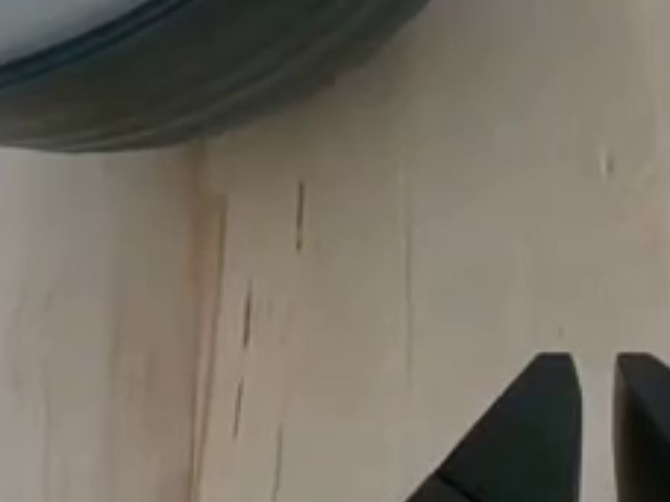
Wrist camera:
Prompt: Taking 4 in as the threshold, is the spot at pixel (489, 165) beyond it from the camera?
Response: Yep

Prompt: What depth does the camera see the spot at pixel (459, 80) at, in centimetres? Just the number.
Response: 18.2

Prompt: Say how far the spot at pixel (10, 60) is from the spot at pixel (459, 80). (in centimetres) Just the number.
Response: 8.8

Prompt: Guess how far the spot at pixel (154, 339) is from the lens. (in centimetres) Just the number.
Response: 19.5

